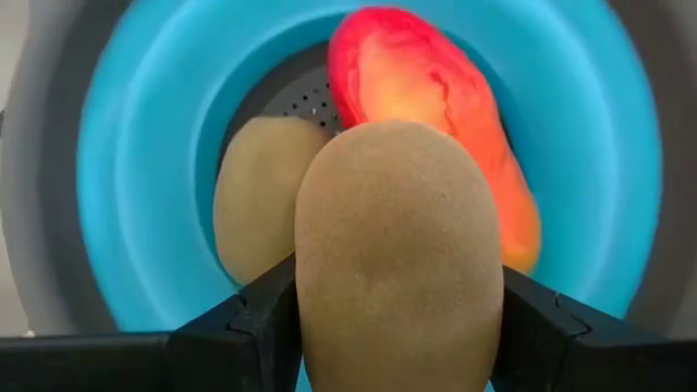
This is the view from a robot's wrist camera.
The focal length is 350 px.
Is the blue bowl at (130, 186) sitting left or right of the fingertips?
left

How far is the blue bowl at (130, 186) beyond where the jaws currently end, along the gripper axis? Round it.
approx. 2 cm

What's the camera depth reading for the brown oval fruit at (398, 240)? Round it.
approx. 7 cm

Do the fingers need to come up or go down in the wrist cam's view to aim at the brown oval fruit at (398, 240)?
up

